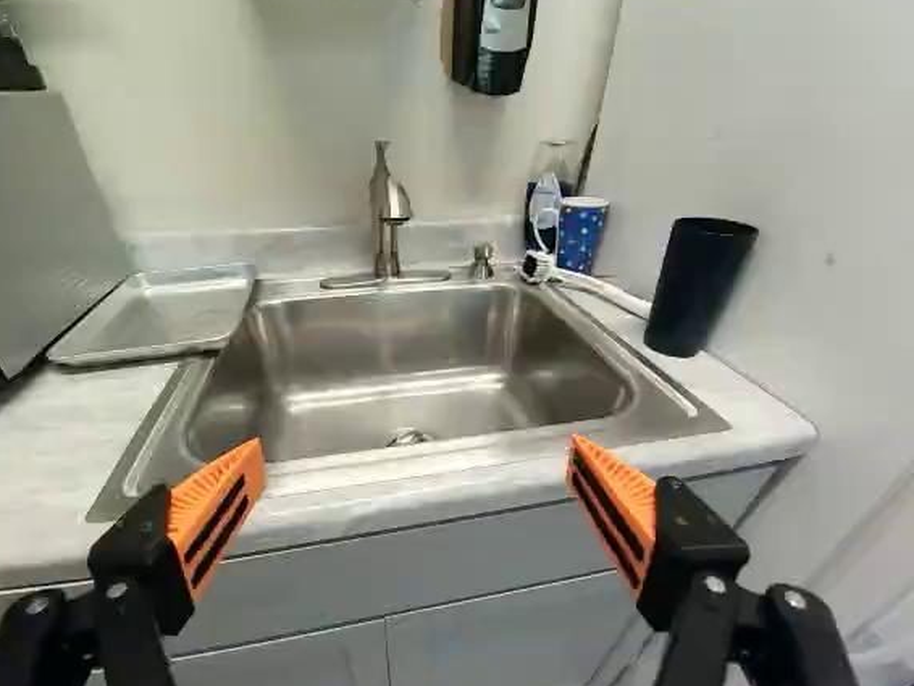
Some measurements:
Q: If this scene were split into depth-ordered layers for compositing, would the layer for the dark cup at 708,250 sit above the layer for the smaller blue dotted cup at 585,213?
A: yes
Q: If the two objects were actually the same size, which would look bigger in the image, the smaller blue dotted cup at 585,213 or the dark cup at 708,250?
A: the dark cup
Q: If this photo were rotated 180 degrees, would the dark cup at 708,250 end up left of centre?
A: yes
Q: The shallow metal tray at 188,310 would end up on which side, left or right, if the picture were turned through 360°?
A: left
